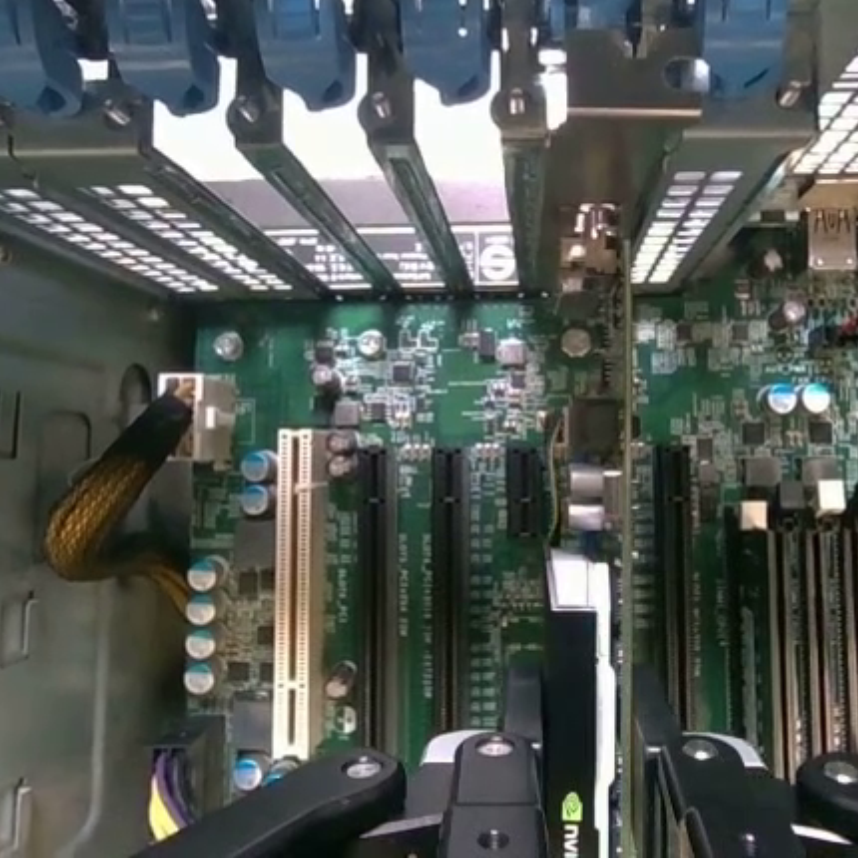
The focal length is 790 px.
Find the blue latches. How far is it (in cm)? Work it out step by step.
Position in the image: (449, 10)
Edge pixels: (402, 26), (486, 18)
Size in pixels = √((486 - 402)² + (26 - 18)²) = 84 px
Physical size ≈ 1.1 cm
Distance from the camera = focal length × physical size / size in pixels = 790 × 1.1 / 84 = 10.3 cm
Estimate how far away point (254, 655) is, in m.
0.219
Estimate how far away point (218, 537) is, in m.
0.222
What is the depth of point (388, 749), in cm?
21.4
